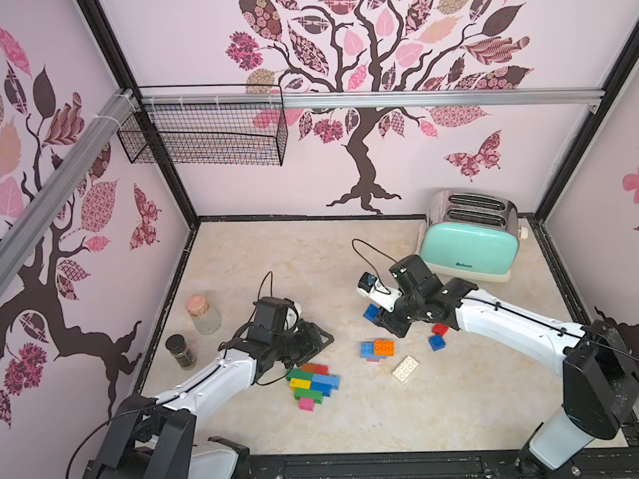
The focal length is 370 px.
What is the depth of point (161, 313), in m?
1.060
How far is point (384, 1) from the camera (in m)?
0.797
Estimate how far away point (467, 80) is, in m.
0.938
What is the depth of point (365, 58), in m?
0.891
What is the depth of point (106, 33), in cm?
79.8
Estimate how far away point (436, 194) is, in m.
1.089
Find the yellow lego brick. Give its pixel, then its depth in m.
(294, 384), 0.853 m
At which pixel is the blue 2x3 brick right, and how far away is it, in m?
(326, 389), 0.866 m
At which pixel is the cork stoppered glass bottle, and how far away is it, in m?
(206, 318), 0.917 m
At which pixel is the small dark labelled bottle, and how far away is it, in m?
(175, 343), 0.838 m
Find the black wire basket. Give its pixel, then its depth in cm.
(166, 126), 96.7 cm
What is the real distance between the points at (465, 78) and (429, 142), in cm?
19.7
